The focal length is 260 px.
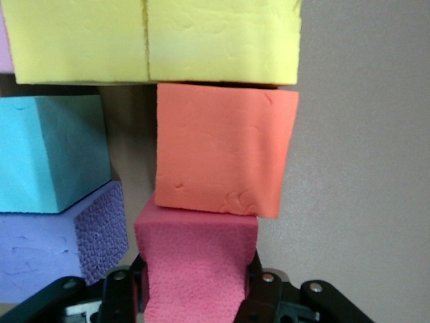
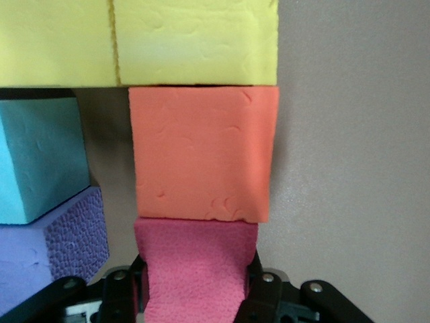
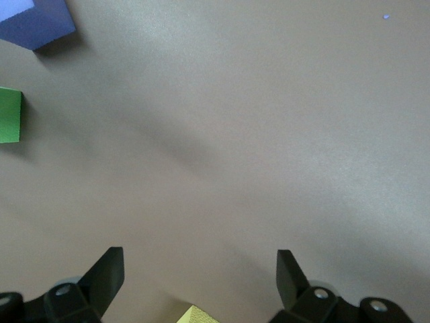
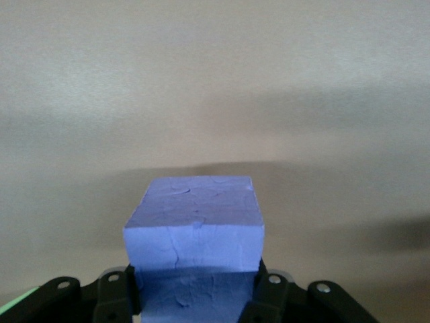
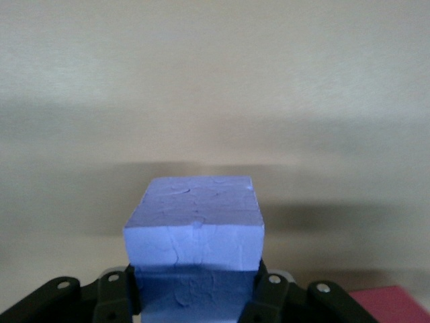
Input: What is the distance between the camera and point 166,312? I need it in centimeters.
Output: 12.4 cm
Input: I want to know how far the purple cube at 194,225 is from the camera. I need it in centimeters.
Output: 11.2 cm
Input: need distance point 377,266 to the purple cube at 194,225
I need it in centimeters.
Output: 25.6 cm
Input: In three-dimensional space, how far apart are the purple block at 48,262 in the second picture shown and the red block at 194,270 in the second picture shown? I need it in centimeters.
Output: 7.6 cm
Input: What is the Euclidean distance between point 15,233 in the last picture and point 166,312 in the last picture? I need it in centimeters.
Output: 19.8 cm
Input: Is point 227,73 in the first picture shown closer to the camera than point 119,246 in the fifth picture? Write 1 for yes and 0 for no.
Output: 1
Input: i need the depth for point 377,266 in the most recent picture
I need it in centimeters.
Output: 27.4 cm
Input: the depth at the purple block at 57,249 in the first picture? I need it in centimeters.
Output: 14.1 cm
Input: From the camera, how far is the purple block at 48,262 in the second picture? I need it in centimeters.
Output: 13.3 cm
